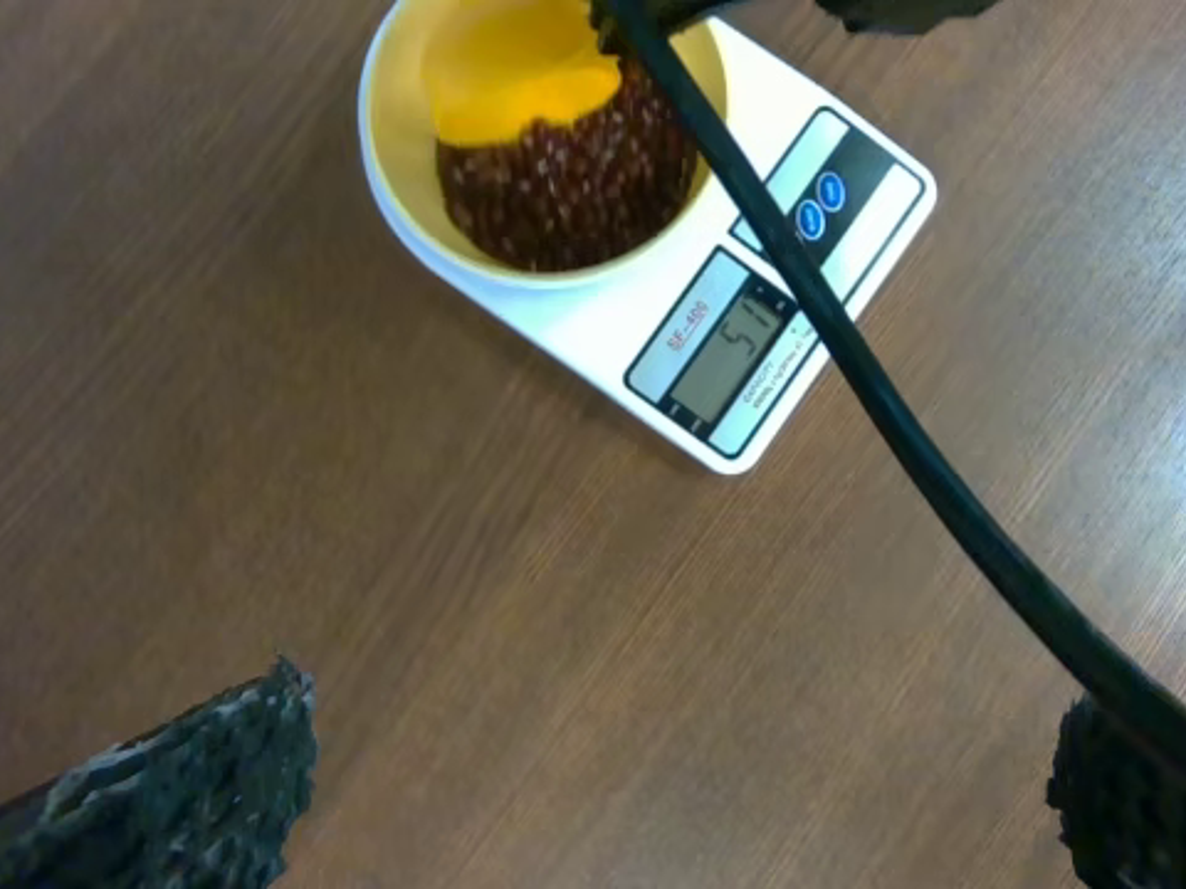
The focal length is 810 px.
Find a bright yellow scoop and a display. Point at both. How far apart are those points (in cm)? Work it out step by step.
Bright yellow scoop: at (517, 70), depth ≈ 25.8 cm
Display: at (727, 359), depth ≈ 32.0 cm
Gap across the image ≈ 11.2 cm
Depth gap = 32.0 − 25.8 = 6.2 cm
Straight-line distance = √(gap across the image² + depth gap²) = √(11.2² + 6.2²) = 12.8 cm
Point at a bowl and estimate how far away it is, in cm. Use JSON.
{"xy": [391, 100], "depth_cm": 27.2}
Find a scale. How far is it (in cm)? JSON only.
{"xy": [683, 332], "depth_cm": 31.7}
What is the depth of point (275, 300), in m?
0.339
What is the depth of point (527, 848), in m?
0.318
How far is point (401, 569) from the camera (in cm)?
32.8
